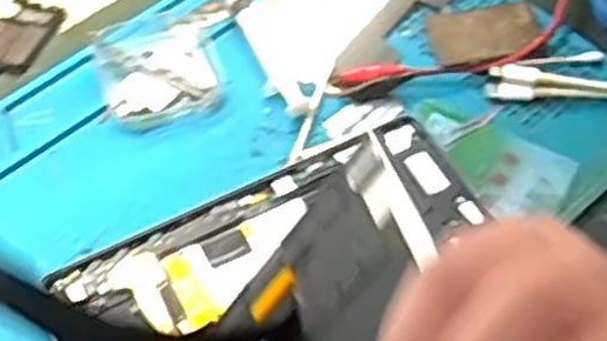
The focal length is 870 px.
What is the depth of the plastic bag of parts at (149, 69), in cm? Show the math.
Edges: (101, 90), (209, 57)
Physical size ≈ 6.2 cm
Size in the image = √((209 − 101)² + (90 − 57)²) = 113 px
Distance from the camera = focal length × physical size ÷ size in the image = 870 × 6.2 ÷ 113 = 47.7 cm
